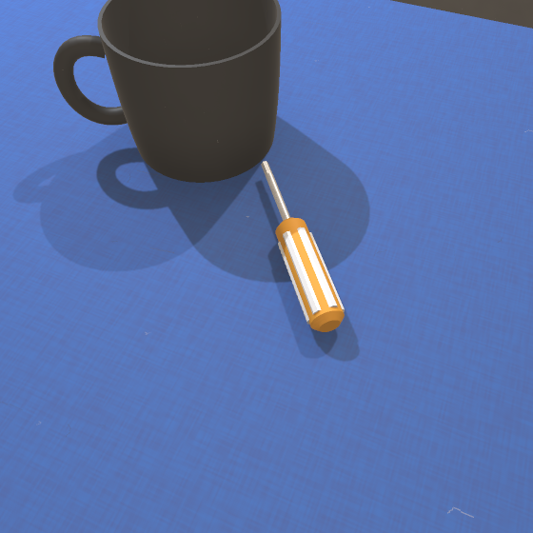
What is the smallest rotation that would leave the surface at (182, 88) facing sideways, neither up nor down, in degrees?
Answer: 0
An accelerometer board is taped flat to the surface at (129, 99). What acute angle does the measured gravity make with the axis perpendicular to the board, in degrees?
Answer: 89
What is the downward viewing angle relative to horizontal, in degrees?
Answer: 55
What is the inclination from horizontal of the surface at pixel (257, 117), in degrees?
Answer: 88
